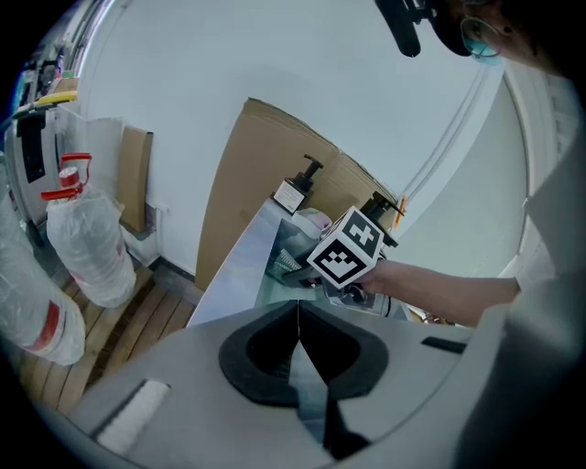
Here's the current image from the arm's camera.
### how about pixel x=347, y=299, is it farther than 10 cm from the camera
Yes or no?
Yes.

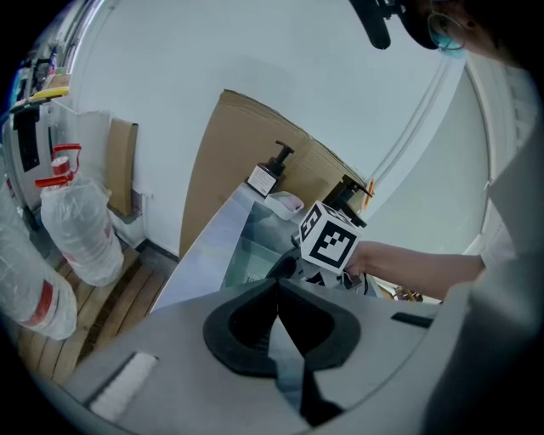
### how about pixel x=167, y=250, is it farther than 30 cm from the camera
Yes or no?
Yes.

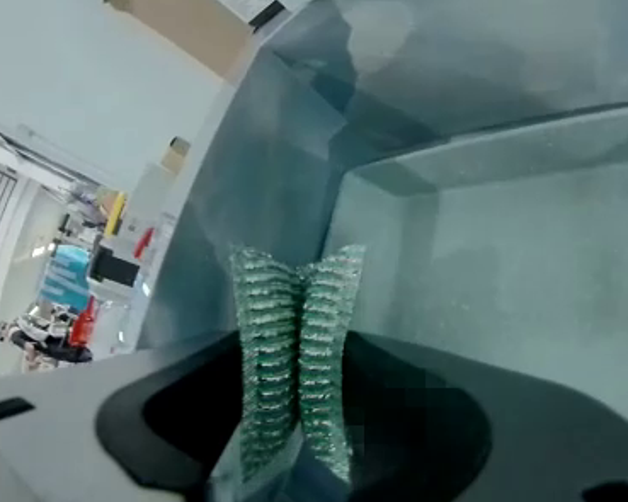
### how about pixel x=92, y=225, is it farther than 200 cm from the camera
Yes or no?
Yes.

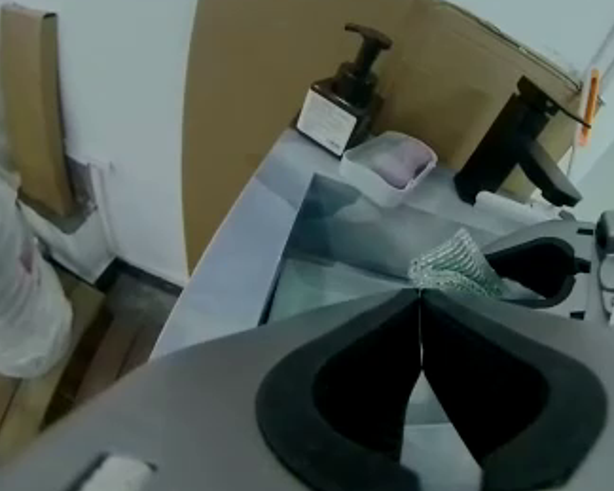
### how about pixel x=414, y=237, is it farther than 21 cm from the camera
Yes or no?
Yes.

